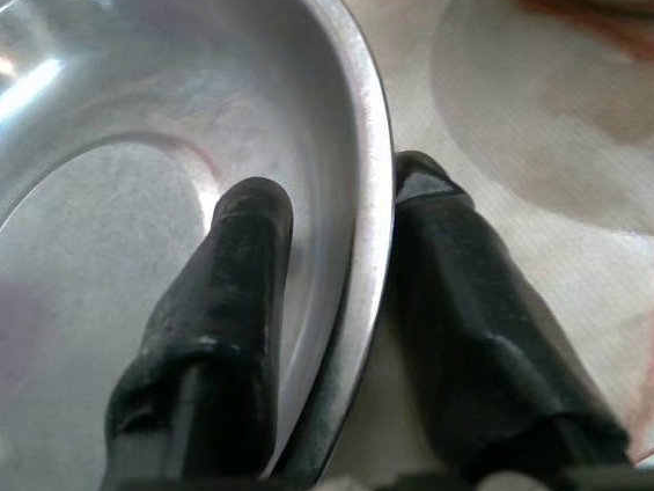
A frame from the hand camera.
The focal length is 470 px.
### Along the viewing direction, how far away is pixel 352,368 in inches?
Around 2.5 inches.

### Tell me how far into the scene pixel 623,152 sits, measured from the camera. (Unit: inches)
Roughly 3.5 inches from the viewpoint.

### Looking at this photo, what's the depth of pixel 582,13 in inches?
That's 4.0 inches.

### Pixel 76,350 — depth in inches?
Approximately 4.7 inches.

